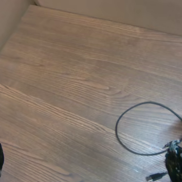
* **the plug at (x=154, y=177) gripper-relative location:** Right by 7 inches / down by 13 inches / forward by 9 inches.
